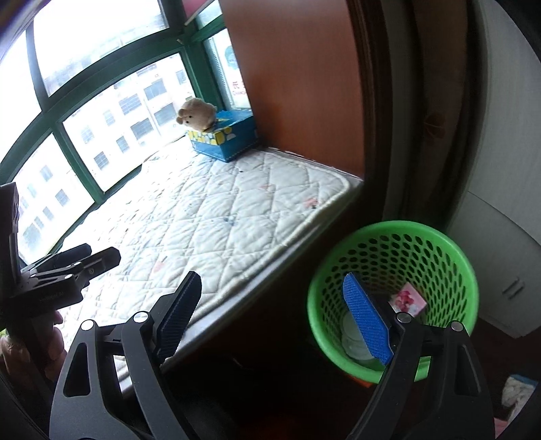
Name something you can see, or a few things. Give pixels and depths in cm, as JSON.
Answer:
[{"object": "green perforated plastic basket", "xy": [436, 233], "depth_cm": 27.2}]

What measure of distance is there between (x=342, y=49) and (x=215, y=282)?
1.230 feet

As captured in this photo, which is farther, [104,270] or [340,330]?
[340,330]

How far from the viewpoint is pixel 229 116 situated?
0.541 m

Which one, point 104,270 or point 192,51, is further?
point 192,51

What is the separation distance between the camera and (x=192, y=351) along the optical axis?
22.6cm

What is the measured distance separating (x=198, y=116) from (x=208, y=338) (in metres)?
0.475

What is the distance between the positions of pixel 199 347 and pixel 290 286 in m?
0.167

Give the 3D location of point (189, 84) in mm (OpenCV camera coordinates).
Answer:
(-362, -583, 719)

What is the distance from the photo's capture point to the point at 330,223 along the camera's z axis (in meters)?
0.324

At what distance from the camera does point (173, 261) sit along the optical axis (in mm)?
323

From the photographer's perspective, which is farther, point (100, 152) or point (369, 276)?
point (100, 152)

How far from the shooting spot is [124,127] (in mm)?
624

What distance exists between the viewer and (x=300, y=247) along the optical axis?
11.59 inches

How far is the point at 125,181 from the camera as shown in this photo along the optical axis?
0.696 m

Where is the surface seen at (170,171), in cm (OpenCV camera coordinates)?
(-32.8, -15.2, 60.2)

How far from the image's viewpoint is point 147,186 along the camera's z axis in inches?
23.10

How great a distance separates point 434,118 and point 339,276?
18.66 inches
